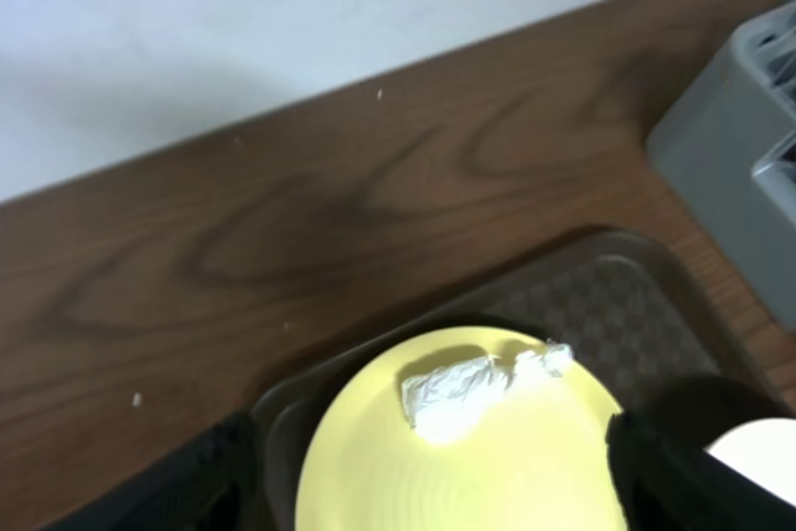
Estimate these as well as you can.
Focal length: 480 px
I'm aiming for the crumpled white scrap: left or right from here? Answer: right
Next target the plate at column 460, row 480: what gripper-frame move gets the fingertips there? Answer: 0.015 m to the right, 0.148 m down, 0.113 m forward
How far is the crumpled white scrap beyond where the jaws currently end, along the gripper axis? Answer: around 0.137 m
